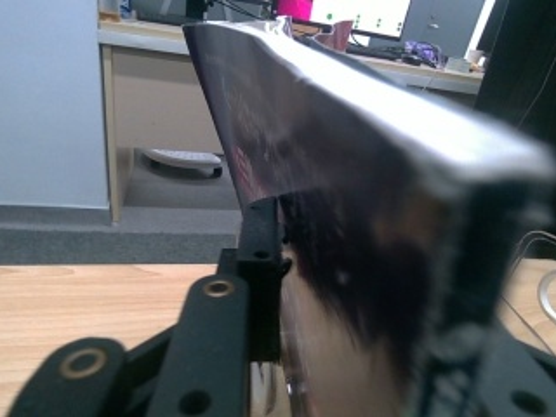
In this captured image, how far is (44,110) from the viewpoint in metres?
1.245

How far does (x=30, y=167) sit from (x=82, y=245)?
0.339 meters

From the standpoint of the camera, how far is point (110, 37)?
1.179 metres

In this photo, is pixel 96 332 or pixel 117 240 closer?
pixel 96 332

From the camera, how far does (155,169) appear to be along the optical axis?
2.004 metres

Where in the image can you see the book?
[369, 235]

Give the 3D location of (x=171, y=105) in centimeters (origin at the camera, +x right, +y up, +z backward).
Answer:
(-39.1, 37.7, -135.7)

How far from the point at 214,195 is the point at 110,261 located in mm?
679

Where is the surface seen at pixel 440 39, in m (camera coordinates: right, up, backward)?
(0.862, 0.902, -2.015)

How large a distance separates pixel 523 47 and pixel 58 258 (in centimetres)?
179.3

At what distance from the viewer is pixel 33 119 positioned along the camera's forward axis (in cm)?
124.9

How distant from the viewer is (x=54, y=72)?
1.195 metres

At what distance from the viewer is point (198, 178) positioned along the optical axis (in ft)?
6.615

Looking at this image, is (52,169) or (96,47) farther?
(52,169)

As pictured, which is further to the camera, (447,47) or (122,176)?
(447,47)

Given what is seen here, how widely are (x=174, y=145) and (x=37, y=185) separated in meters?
0.527

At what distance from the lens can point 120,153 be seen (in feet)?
4.925

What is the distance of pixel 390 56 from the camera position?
164.8 centimetres
